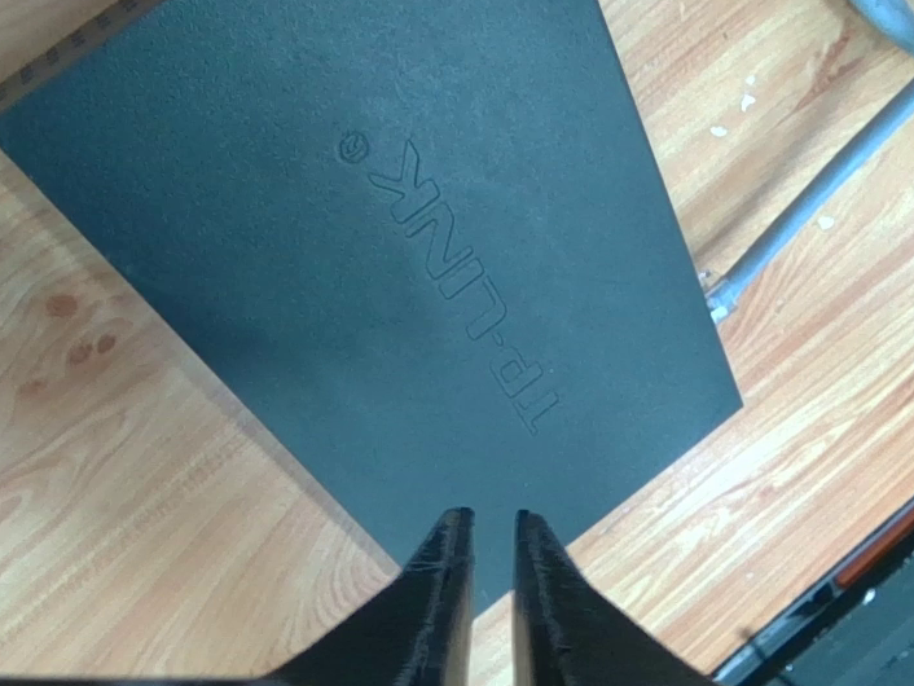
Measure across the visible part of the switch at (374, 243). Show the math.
Physical span ≈ 9.9 cm
Opposite edges: (213, 370), (617, 54)
Span in pixels = √((617 - 213)² + (370 - 54)²) = 513 px
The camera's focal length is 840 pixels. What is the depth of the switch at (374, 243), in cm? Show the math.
Depth = focal length × physical span / span in pixels = 840 × 9.9 / 513 = 16.2 cm
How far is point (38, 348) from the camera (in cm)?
16.6
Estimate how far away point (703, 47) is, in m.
0.201
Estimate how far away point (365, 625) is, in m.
0.093
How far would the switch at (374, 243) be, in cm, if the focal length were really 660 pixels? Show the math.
Depth = focal length × physical span / span in pixels = 660 × 9.9 / 513 = 12.7 cm
